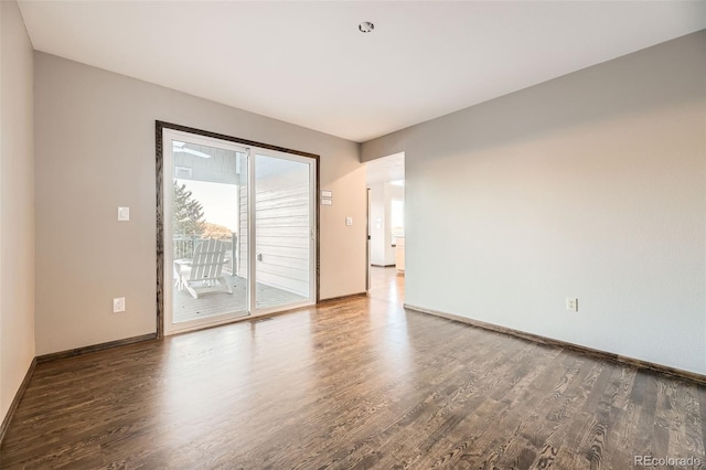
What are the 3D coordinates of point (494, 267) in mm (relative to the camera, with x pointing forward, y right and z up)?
(3414, 1571, -361)

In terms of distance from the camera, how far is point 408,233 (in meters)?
4.30

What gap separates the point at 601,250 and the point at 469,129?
1.85m

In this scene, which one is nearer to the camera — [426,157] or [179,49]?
[179,49]

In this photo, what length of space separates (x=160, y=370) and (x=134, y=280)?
3.38 ft

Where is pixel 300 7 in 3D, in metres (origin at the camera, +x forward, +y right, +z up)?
(2.00, -0.34, 1.48)

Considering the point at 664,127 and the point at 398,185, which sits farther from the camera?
the point at 398,185

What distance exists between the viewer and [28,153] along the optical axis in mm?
2291

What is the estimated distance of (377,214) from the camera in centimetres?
920

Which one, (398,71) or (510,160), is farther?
(510,160)

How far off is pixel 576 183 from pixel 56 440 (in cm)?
406

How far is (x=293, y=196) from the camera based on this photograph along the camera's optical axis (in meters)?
4.36

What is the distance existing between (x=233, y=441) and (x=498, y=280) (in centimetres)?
291

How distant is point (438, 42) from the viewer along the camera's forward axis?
2371mm

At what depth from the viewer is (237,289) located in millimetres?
3826

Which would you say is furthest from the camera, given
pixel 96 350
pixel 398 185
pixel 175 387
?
pixel 398 185

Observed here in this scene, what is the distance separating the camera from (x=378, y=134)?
461 cm

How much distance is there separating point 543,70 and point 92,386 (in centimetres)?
439

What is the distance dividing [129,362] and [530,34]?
158 inches

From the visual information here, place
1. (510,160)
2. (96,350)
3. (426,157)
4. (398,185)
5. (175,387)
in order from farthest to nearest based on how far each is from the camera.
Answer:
(398,185) > (426,157) > (510,160) > (96,350) > (175,387)

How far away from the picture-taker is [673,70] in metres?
2.34

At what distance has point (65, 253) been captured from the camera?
261 cm

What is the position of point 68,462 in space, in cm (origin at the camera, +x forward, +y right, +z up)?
(142, -131, -105)
